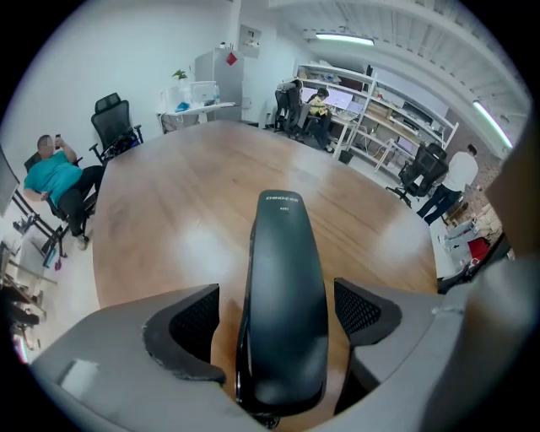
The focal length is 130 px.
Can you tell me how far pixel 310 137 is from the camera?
2.377 metres

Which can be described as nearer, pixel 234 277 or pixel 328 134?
pixel 234 277

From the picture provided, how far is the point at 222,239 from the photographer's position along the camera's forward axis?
13.2 centimetres

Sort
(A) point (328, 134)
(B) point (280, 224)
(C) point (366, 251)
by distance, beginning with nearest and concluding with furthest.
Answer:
(B) point (280, 224), (C) point (366, 251), (A) point (328, 134)

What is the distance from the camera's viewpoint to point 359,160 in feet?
7.186

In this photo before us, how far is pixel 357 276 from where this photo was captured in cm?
12.3

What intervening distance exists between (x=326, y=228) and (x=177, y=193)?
0.221 metres

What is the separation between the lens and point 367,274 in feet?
0.408

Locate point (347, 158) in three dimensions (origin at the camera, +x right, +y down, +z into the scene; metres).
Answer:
(1.160, -0.905, 1.690)

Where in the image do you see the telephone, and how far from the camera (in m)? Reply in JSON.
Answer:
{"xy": [284, 304], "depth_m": 0.073}

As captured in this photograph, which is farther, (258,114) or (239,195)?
(258,114)

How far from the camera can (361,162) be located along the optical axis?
214.3cm

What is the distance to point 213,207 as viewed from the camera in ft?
0.517

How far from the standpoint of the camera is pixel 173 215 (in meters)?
0.140

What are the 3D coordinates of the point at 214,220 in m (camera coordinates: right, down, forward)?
(-0.068, 0.005, 0.145)

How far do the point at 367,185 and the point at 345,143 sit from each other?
2.724 meters

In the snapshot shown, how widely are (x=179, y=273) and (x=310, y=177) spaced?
0.251 metres

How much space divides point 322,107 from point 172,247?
2339 mm
